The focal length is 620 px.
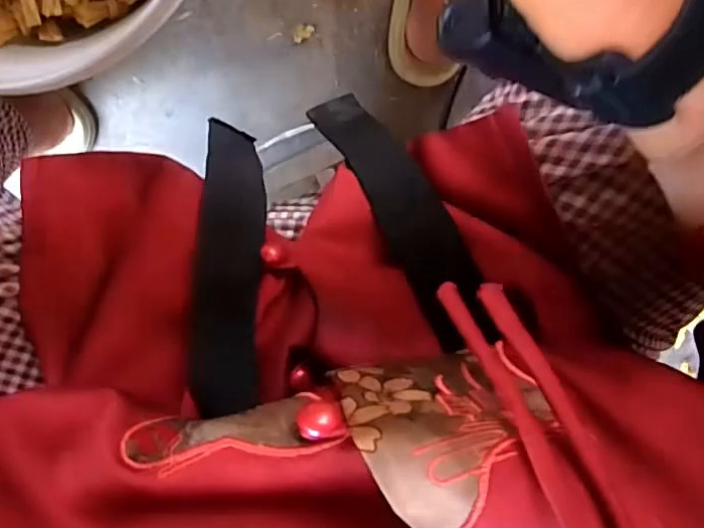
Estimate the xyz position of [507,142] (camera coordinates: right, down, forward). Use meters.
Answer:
(0.076, -0.056, 0.288)

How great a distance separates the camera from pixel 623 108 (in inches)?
6.59

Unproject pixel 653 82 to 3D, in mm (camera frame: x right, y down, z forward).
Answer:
(86, -46, 154)

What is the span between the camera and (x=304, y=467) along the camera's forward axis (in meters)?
0.171

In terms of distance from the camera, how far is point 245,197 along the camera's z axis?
11.78 inches

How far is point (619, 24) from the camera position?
0.140 m

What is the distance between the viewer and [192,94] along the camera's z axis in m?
0.581

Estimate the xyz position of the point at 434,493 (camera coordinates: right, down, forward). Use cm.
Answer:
(2.2, 5.8, 14.9)

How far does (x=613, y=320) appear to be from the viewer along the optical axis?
1.027ft

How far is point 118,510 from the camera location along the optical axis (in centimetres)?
19.3

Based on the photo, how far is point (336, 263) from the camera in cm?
27.5

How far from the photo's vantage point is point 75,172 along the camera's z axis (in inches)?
11.49

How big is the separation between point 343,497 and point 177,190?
7.10 inches
